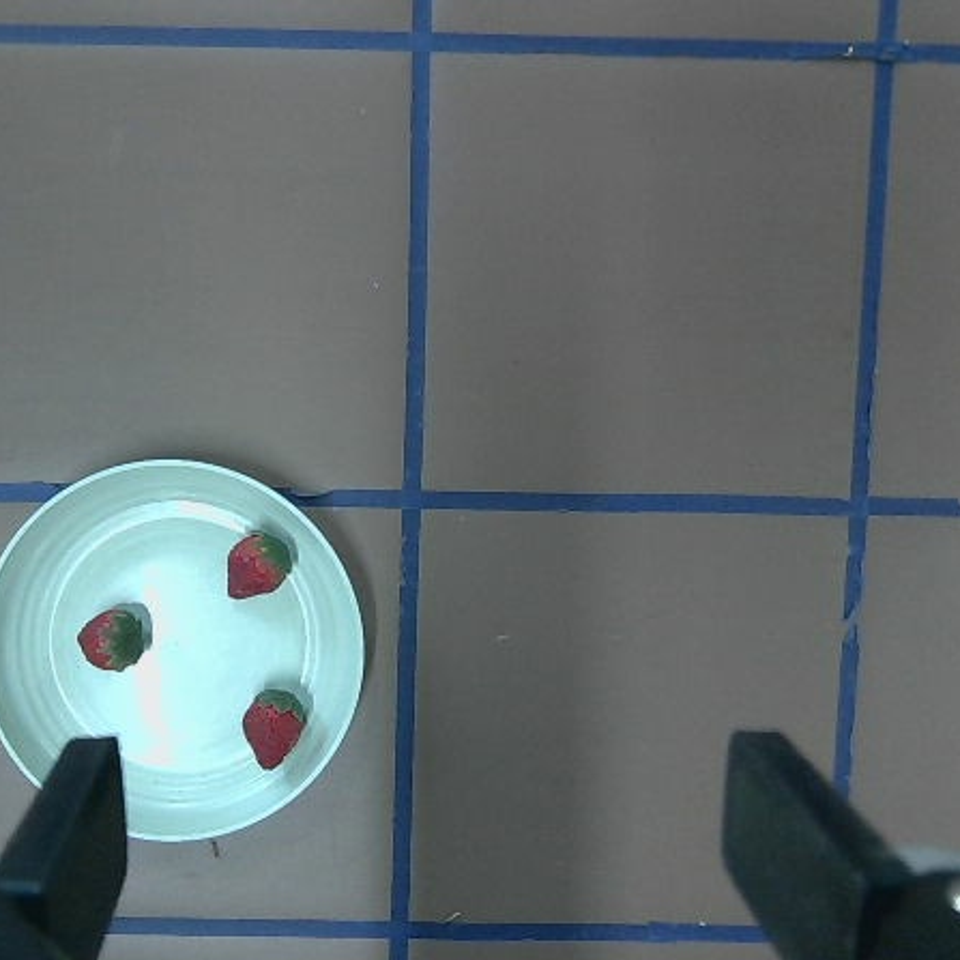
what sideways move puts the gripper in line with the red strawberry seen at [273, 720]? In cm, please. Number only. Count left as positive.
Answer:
5.8
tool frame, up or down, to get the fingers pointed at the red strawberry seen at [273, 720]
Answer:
down
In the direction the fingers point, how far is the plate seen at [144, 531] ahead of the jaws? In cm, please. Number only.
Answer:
36.4
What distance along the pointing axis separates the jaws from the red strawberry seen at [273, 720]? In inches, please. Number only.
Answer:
12.9
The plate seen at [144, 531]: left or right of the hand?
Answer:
left
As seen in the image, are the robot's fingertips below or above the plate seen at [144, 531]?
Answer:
below
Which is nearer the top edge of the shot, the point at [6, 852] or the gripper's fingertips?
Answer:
the gripper's fingertips
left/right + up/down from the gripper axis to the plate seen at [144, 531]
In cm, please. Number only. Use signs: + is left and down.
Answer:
(12.8, 4.7)
